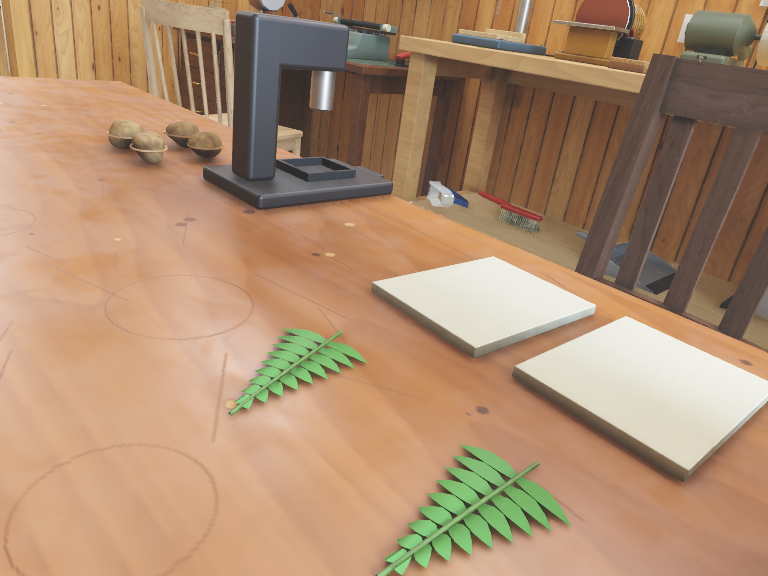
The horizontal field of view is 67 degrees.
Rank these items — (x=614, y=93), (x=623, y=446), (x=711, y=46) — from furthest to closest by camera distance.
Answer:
(x=614, y=93)
(x=711, y=46)
(x=623, y=446)

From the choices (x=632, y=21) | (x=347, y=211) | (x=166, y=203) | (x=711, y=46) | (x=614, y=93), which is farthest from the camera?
(x=614, y=93)

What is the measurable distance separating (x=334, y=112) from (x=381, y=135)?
39.2 cm

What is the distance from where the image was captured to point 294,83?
313.2cm

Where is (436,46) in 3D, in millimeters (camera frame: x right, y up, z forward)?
(168, 773, 1845)

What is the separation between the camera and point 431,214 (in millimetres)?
542

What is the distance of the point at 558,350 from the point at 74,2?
323.4cm

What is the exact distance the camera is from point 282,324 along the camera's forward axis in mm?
315

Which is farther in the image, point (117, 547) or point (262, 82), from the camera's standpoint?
point (262, 82)

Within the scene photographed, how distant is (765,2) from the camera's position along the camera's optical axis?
1.669m

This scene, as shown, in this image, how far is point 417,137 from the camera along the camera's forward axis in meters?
2.053

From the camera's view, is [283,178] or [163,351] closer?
[163,351]

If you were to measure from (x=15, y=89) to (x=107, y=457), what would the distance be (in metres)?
0.831

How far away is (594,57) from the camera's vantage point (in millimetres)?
1698

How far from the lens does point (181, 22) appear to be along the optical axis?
1938 millimetres

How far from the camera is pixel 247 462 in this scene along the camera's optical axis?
21.7 cm

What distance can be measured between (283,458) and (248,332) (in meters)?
0.097

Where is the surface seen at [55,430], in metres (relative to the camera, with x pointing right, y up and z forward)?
(-0.124, -0.054, 0.218)

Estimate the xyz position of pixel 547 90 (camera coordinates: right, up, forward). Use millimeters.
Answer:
(605, 731, 2135)

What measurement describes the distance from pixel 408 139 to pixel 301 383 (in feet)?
6.161

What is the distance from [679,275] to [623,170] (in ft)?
0.594

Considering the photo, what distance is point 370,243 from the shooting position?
1.473 ft
